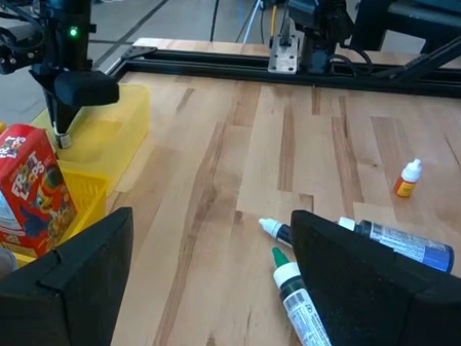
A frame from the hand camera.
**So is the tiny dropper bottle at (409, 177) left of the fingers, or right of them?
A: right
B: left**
A

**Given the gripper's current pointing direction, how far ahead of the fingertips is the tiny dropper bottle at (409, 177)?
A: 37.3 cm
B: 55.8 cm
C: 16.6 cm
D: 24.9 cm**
D

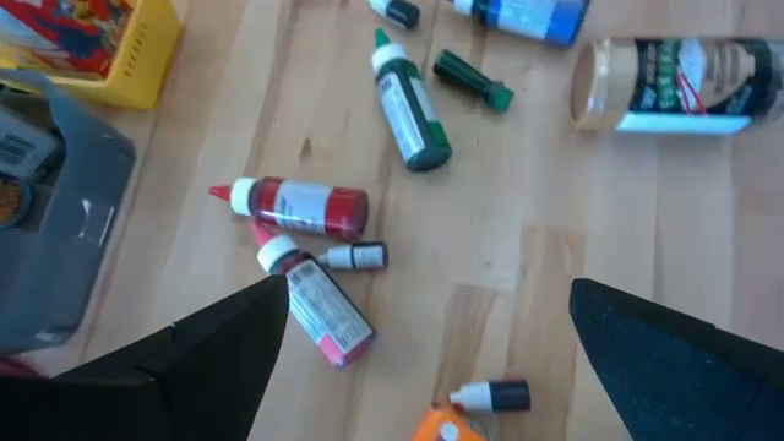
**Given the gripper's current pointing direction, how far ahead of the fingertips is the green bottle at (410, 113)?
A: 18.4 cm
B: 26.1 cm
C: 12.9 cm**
A

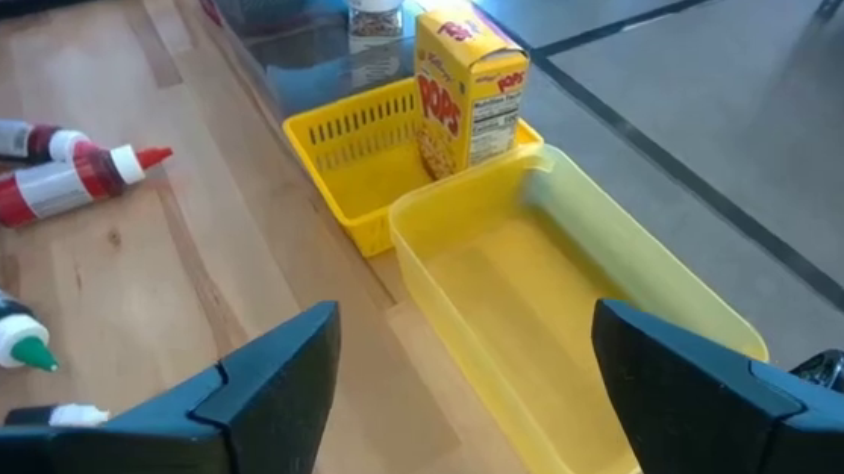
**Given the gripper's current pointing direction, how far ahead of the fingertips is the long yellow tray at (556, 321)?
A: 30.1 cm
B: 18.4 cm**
B

